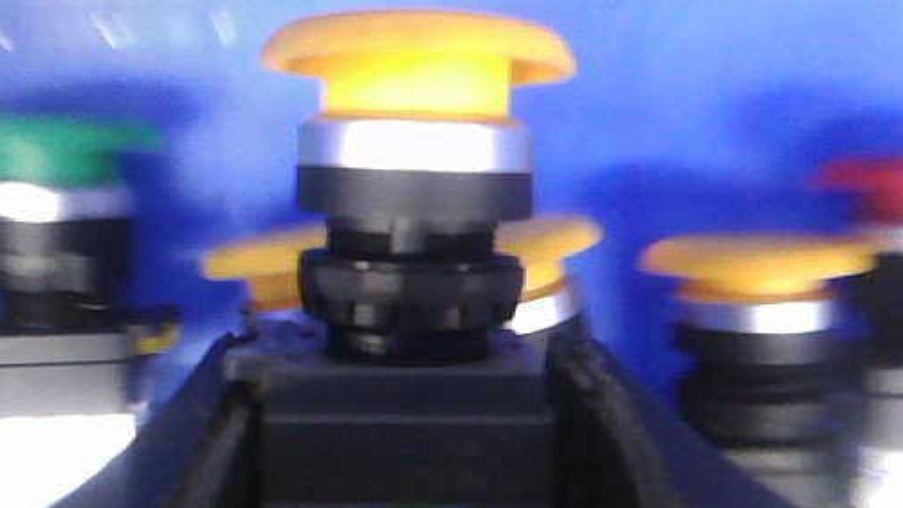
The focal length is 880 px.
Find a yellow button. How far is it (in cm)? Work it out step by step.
Position in the image: (727, 267)
Edges: (642, 268), (869, 268)
Size in pixels = 869 − 642 = 227 px
Actual size ≈ 4.4 cm
Distance from the camera = focal length × actual size ÷ size in pixels = 880 × 4.4 ÷ 227 = 17.1 cm
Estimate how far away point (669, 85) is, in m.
0.201
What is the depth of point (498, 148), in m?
0.106
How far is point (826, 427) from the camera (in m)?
0.177
